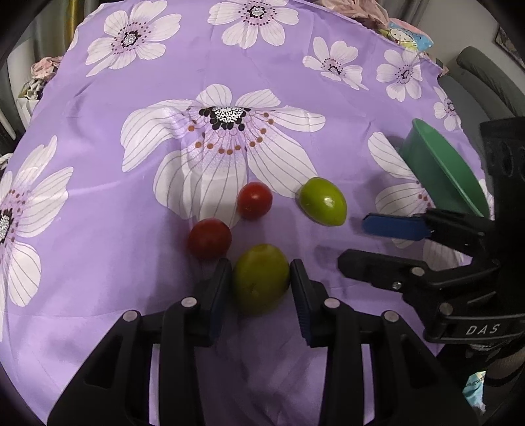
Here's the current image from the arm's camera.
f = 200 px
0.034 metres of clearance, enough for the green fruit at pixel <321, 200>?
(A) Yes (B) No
B
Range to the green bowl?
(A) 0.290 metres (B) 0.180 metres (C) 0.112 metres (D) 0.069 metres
B
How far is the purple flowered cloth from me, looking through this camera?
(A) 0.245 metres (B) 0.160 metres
B
